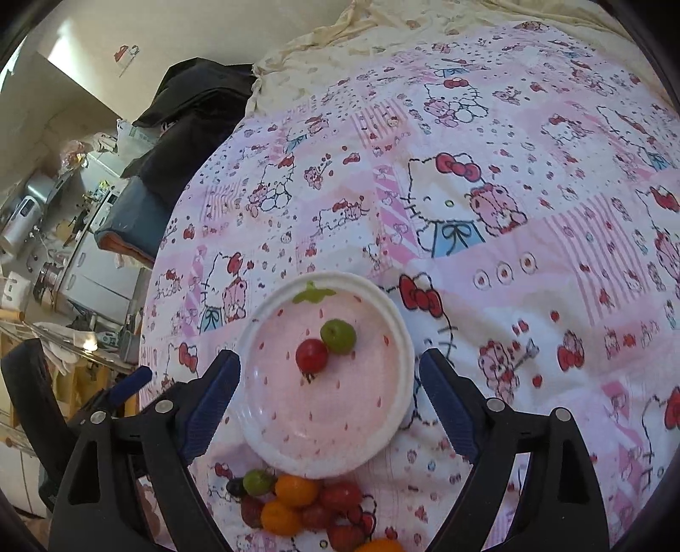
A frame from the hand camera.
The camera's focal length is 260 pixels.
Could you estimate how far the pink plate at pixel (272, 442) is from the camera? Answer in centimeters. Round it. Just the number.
22
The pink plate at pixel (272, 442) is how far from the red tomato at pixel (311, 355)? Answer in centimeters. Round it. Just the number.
10
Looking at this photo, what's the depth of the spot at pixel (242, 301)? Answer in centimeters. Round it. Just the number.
32
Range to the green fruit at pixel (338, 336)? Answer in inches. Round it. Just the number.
9
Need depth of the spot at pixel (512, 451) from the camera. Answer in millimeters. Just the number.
47
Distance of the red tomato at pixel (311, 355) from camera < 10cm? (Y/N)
N
